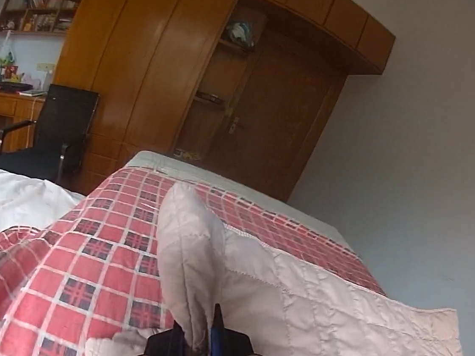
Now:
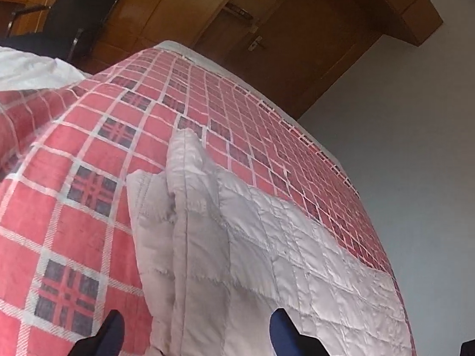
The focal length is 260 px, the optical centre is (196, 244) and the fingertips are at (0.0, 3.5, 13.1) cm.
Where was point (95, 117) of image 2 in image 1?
[57, 280]
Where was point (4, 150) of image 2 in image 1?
out of view
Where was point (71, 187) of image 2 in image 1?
out of view
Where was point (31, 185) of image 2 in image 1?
out of view
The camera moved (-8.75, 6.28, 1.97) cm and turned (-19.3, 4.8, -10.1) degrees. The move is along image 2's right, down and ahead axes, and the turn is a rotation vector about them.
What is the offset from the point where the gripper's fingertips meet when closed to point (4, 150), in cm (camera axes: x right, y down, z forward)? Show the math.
Match in image 1: out of view, so can't triangulate
Depth ≈ 18.4 cm
Right of the camera ≈ -18.2 cm
Down from the camera ≈ -8.9 cm
Offset = (right, down, depth) - fingertips = (-18.2, -8.9, 18.4) - (0.0, 3.5, 13.1) = (-18.2, -12.4, 5.3) cm
Between the fingers? no
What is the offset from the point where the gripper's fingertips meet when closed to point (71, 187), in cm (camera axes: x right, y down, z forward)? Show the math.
Match in image 1: out of view, so can't triangulate
Depth ≈ 20.3 cm
Right of the camera ≈ -10.9 cm
Down from the camera ≈ -5.0 cm
Offset = (right, down, depth) - fingertips = (-10.9, -5.0, 20.3) - (0.0, 3.5, 13.1) = (-10.9, -8.5, 7.2) cm
Between the fingers? no
